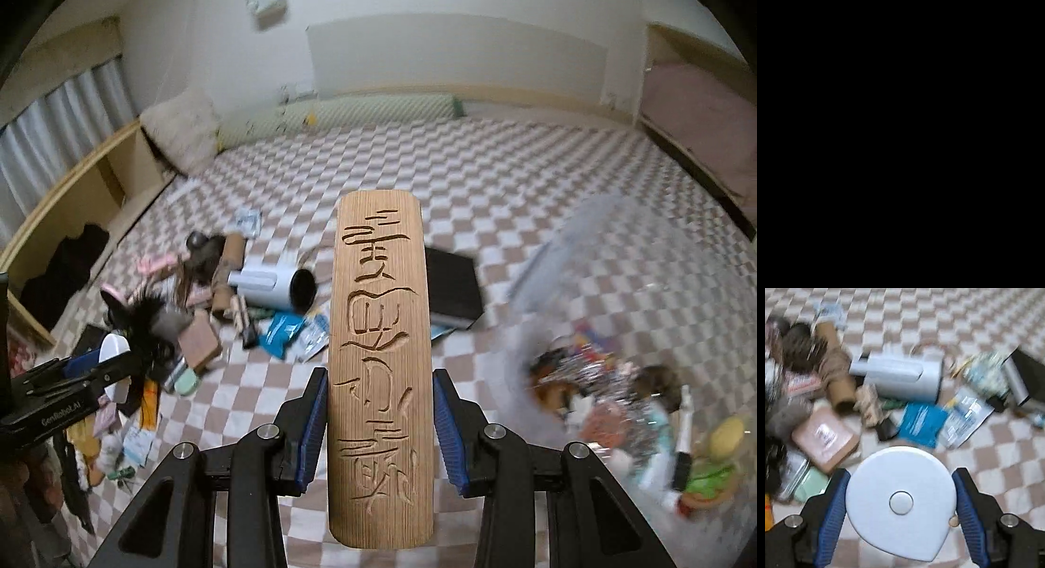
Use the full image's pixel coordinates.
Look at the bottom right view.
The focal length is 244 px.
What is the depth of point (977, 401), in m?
0.382
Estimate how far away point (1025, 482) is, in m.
0.312
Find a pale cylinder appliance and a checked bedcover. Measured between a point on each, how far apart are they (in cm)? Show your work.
Pale cylinder appliance: at (897, 376), depth ≈ 34.6 cm
Checked bedcover: at (980, 299), depth ≈ 58.6 cm
Offset in the image plane ≈ 34.2 cm
Depth offset = 58.6 - 34.6 = 24.0 cm
Total distance = √(offset in the image plane² + depth offset²) = √(34.2² + 24.0²) = 41.8 cm
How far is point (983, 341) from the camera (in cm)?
47.9
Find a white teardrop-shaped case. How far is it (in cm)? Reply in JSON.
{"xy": [901, 503], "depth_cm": 9.8}
